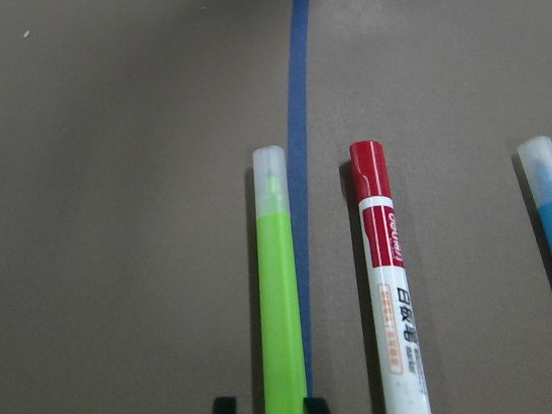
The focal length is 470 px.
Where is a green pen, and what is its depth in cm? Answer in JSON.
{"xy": [284, 368], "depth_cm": 17.1}
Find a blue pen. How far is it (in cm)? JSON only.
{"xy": [535, 151], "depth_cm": 22.9}
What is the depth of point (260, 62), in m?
0.270
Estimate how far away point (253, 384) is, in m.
0.179
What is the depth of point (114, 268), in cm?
20.2
